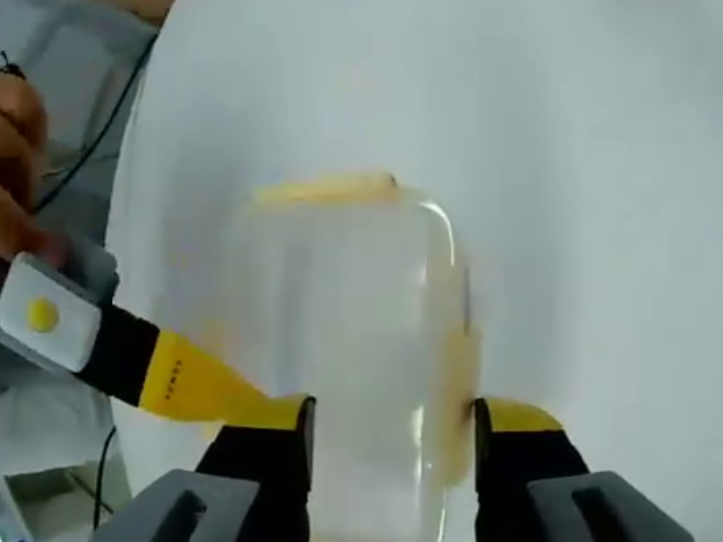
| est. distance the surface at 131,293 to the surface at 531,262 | 32.2 centimeters |
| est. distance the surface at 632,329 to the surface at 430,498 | 16.3 centimeters |
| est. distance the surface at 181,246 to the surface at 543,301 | 26.0 centimeters |
